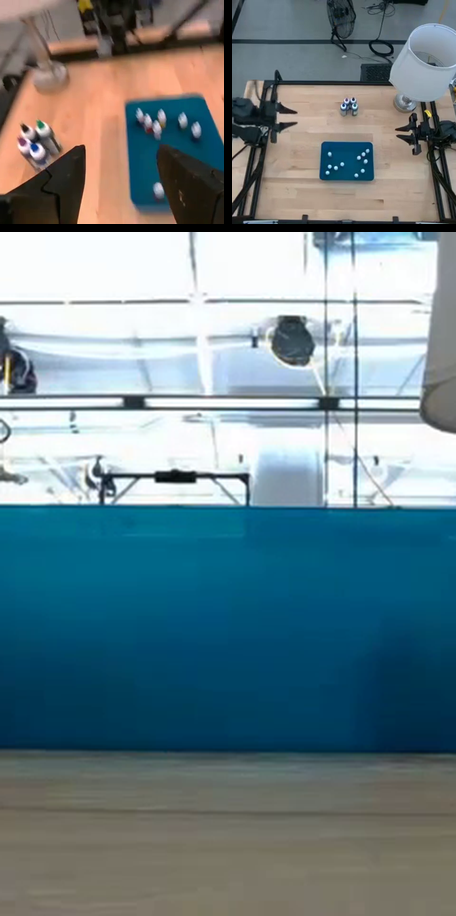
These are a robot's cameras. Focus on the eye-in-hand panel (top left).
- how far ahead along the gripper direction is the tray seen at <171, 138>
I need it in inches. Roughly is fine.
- 13in
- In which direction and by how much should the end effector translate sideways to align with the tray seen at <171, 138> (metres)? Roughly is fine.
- Right 0.16m
